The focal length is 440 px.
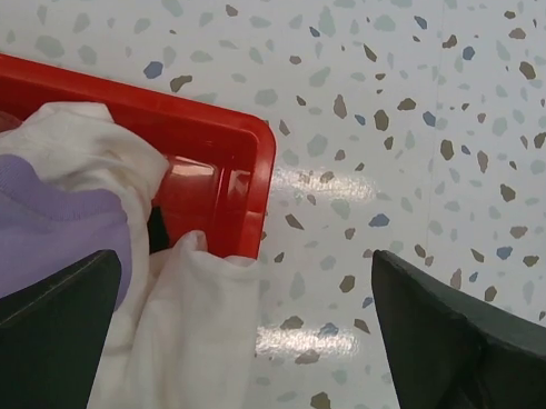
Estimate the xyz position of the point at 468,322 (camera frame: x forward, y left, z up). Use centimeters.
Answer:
(8.6, -3.8, -2.3)

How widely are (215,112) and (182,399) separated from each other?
0.166m

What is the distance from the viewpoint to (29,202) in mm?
195

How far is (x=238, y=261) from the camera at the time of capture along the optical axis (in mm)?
241

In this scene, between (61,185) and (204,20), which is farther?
(204,20)

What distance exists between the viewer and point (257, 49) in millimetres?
353

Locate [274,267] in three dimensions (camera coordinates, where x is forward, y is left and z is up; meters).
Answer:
(0.350, -0.001, -0.050)

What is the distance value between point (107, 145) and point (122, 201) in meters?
0.034

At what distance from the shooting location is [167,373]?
0.248 m

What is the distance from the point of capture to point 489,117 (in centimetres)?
41.4

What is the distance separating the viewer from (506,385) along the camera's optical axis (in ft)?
0.227

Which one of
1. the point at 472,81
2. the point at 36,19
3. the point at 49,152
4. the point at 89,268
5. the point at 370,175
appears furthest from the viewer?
the point at 472,81

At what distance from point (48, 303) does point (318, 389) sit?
0.984ft

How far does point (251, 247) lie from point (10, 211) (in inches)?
5.22

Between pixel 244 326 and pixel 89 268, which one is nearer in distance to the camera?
pixel 89 268

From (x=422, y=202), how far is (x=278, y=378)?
0.639 feet

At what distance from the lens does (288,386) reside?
34.9 cm

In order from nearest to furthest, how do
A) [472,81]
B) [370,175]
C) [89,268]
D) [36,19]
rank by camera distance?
1. [89,268]
2. [36,19]
3. [370,175]
4. [472,81]

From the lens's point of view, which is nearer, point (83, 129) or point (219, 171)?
point (83, 129)

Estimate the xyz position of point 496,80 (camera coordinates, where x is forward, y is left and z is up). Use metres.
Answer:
(0.419, -0.218, 0.121)

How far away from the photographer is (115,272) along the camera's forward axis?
145 millimetres

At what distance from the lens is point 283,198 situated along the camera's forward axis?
13.95 inches

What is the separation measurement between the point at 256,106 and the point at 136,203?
13.9 cm
